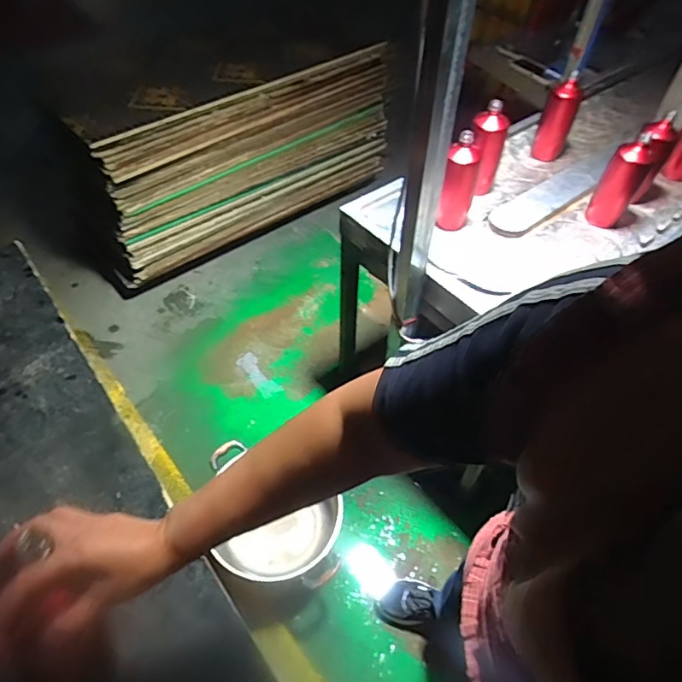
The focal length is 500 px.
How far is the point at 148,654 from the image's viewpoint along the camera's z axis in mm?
537

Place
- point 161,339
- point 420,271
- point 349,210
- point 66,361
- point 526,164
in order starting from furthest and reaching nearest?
1. point 161,339
2. point 526,164
3. point 349,210
4. point 420,271
5. point 66,361

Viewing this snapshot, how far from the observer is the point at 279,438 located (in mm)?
429

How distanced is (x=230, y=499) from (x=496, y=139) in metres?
0.993

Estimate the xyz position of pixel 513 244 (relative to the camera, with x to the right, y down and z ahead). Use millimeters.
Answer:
(378, -211, 1102)

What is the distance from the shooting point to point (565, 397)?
0.234m

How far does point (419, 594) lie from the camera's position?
1190mm

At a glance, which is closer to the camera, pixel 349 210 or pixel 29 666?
pixel 29 666

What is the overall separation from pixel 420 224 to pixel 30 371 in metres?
0.728

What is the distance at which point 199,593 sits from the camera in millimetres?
573

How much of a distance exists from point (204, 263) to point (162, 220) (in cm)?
26.4

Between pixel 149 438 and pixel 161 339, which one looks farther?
pixel 161 339

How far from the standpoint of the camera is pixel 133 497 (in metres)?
0.651

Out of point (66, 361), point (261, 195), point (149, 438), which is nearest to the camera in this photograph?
point (66, 361)

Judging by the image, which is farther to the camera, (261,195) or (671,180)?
(261,195)

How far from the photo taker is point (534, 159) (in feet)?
4.325

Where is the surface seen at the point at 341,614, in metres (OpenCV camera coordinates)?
(0.001, 0.664, 1.222)

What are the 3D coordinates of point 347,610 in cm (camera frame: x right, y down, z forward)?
(1.6, 65.8, 122.8)

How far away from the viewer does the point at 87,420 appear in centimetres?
71.3

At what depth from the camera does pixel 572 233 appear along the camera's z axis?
112.6cm

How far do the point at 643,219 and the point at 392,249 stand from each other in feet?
1.978

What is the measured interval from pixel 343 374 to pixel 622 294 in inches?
53.64

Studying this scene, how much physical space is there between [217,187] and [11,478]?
4.521 ft
